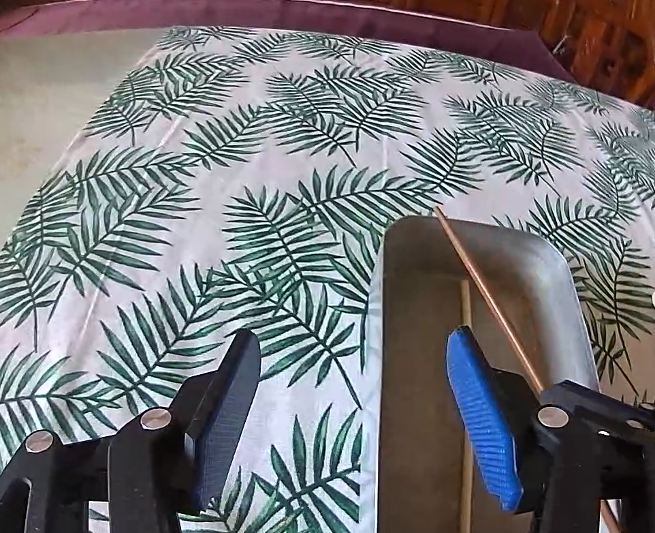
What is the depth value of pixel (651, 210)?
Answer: 37.1 centimeters.
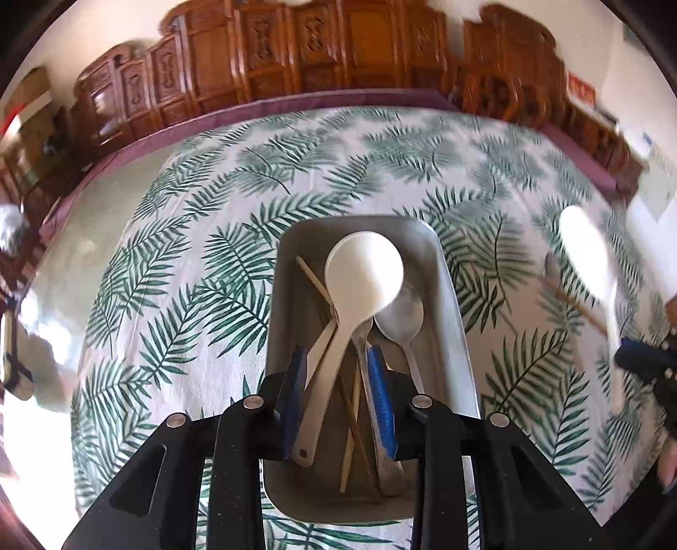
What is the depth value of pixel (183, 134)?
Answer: 76.7 centimeters.
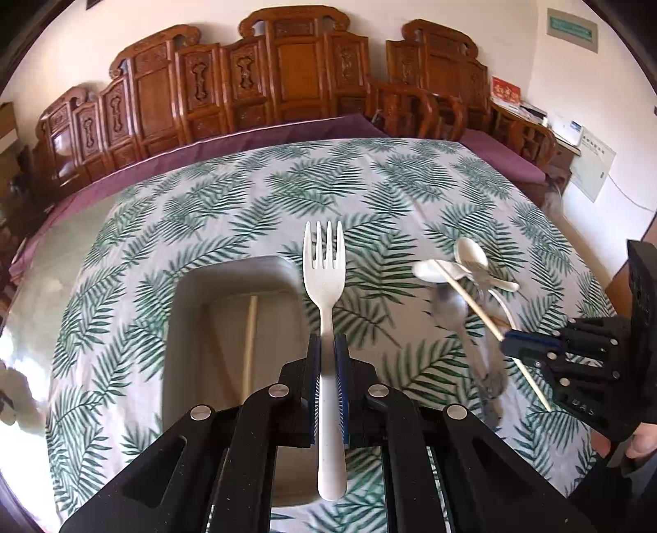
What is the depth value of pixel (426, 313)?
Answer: 25.4 centimeters.
